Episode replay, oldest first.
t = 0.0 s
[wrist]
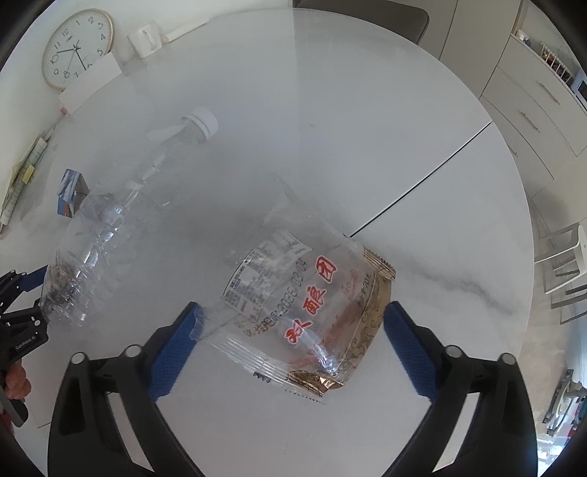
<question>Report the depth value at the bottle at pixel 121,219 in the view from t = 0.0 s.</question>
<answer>Around 6.7 inches.</answer>
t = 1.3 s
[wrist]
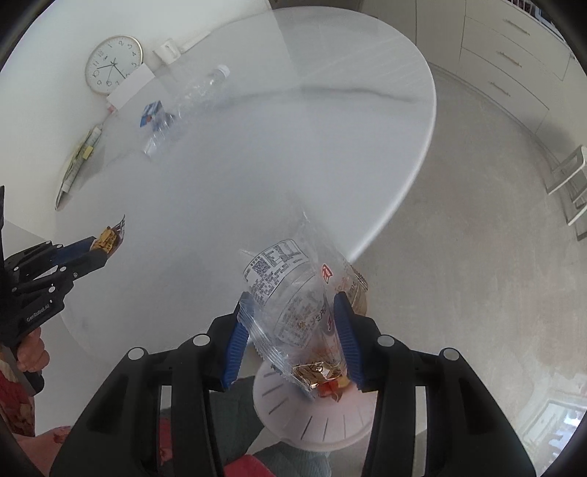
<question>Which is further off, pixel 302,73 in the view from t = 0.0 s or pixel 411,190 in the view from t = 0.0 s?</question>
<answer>Pixel 302,73 in the view from t = 0.0 s.</answer>
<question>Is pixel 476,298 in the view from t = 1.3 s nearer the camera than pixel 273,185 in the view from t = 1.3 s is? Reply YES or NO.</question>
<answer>NO.</answer>
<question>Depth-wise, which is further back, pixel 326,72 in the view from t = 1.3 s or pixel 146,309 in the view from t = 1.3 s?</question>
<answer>Pixel 326,72 in the view from t = 1.3 s.</answer>
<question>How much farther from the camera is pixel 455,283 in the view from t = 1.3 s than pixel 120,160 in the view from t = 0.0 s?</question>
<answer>22.2 inches.</answer>
